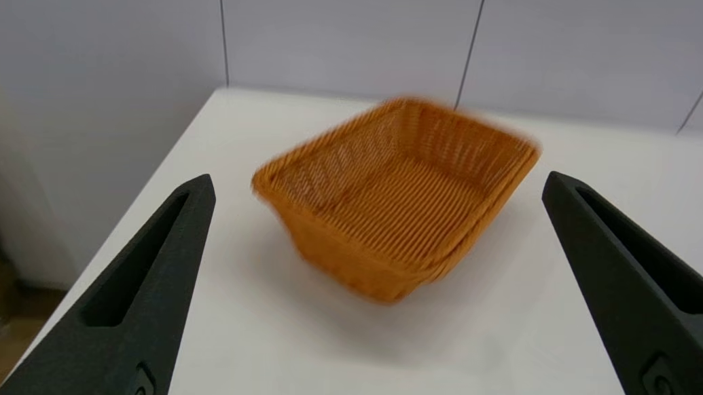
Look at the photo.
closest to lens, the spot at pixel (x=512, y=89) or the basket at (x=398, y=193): the basket at (x=398, y=193)
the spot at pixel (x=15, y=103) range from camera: 0.819 meters
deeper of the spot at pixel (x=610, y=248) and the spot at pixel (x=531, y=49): the spot at pixel (x=531, y=49)
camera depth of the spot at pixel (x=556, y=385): 0.358 meters
